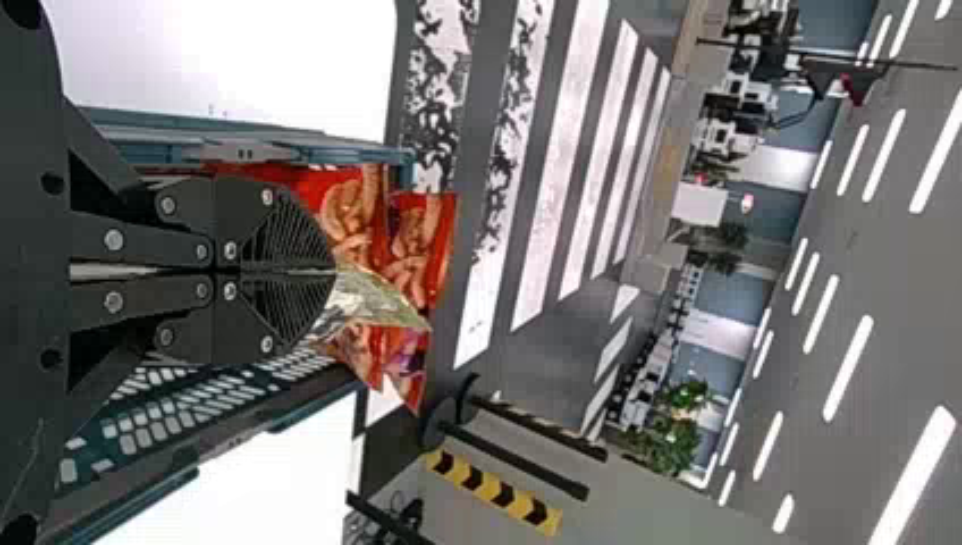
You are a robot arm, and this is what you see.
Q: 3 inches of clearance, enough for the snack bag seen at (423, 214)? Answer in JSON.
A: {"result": true}
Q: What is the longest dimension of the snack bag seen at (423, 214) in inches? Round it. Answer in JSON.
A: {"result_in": 3}
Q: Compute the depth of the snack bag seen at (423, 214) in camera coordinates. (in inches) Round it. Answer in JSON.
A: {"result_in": 14}
